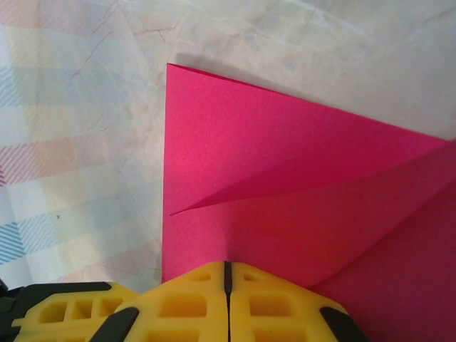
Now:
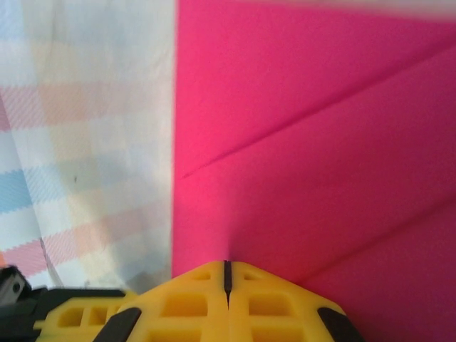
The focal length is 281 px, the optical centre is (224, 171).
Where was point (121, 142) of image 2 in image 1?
[85, 178]
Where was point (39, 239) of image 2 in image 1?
hidden
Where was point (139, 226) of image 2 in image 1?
[102, 243]
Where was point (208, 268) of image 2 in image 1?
on the gripper
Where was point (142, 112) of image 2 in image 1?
[94, 154]
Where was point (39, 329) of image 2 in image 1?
[18, 327]
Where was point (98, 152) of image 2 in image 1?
[72, 189]
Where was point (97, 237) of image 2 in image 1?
[77, 265]
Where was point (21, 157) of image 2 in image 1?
[15, 209]
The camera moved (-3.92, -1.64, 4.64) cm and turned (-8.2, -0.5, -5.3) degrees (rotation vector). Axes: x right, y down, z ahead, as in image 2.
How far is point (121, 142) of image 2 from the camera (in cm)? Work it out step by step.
Match in image 1: (85, 178)
Lens distortion: small
With the camera's turn undone = (85, 178) rotated by (8.2, 0.5, 5.3) degrees = (88, 125)
Disparity in x = 88 - 121 = -33 px
Pixels from centre = 88 - 224 = -136 px
Depth = (focal length × move right - pixels from centre × move ahead) / disparity = (281 × (-3.92) - (-136) × 4.64) / (-33) = (-1101.52 - (-631.04)) / (-33) = -470.48 / (-33) = 14.3 cm
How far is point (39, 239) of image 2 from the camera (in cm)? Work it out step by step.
Match in image 1: hidden, so can't triangulate
Depth by eye ≈ 66.3 cm
